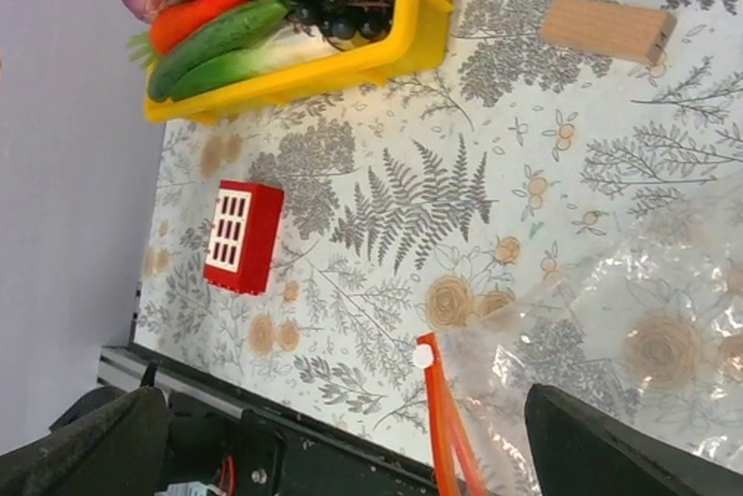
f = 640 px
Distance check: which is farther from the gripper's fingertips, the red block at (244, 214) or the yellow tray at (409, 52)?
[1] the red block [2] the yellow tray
1
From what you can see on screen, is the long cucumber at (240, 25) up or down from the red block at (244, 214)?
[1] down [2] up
2
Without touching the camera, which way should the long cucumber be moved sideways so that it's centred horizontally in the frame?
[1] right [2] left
1
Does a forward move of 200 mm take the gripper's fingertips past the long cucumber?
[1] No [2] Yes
1
